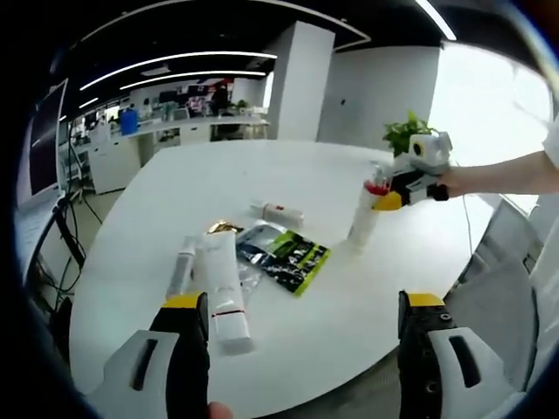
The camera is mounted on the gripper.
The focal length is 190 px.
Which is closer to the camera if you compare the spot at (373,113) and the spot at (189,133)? Comparing the spot at (373,113) and the spot at (189,133), the smaller distance from the camera belongs to the spot at (189,133).
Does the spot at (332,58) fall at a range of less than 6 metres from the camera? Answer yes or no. Yes.
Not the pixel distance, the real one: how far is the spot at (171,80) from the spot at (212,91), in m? Measured point to point, the spot at (171,80) and the spot at (212,91) are 1.72 metres apart.
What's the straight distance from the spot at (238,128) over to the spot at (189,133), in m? The spot at (238,128) and the spot at (189,133) sit about 1.34 metres from each other.
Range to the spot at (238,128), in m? Looking through the camera, the spot at (238,128) is about 3.00 metres away.
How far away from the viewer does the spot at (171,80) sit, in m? The spot at (171,80) is at a depth of 3.35 metres.
